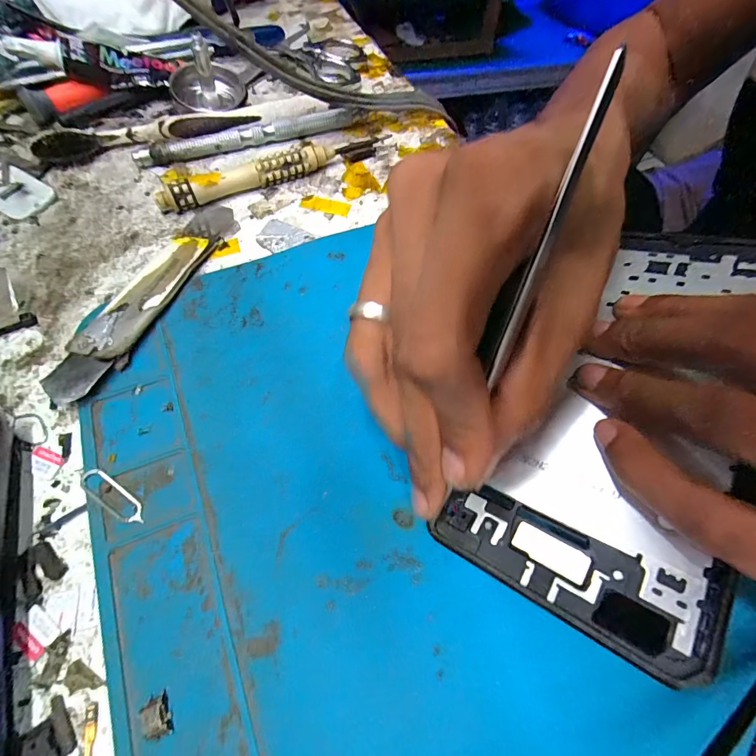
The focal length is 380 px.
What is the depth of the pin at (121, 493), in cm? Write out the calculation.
Edge pixels: (82, 474), (143, 523)
Physical span parallel to the image plane ≈ 2.6 cm
Span in the image = sqrt((143 - 82)^2 + (523 - 474)^2) = 78 px
Depth = focal length * physical span / span in the image = 380 * 2.6 / 78 = 12.7 cm
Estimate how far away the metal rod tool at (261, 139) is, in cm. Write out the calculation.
Edge pixels: (133, 160), (365, 113)
Physical span parallel to the image plane ≈ 13.3 cm
Span in the image = sqrt((365 - 133)^2 + (160 - 113)^2) = 237 px
Depth = focal length * physical span / span in the image = 380 * 13.3 / 237 = 21.3 cm
